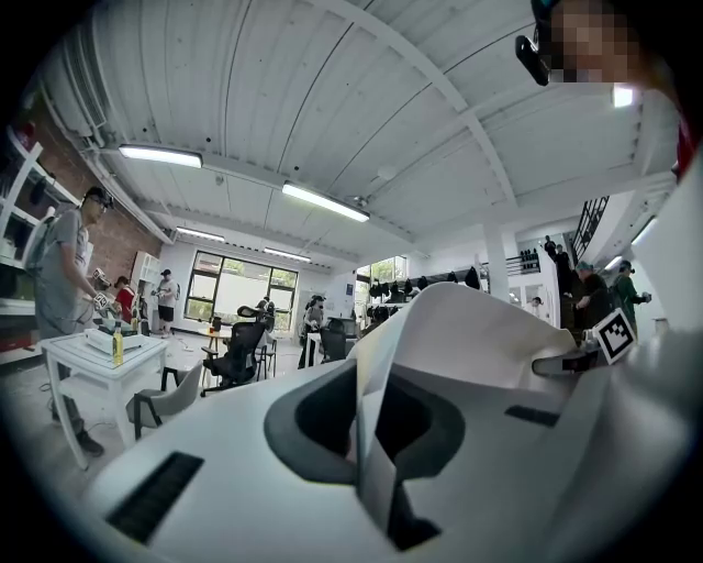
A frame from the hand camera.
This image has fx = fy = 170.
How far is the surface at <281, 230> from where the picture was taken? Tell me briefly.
Maybe 3.4 m.
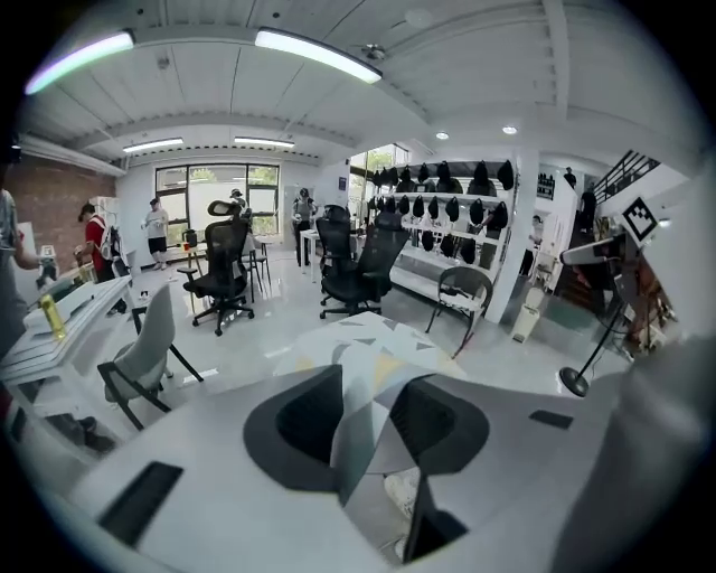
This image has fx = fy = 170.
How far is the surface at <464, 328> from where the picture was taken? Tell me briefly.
Maybe 1.8 m.
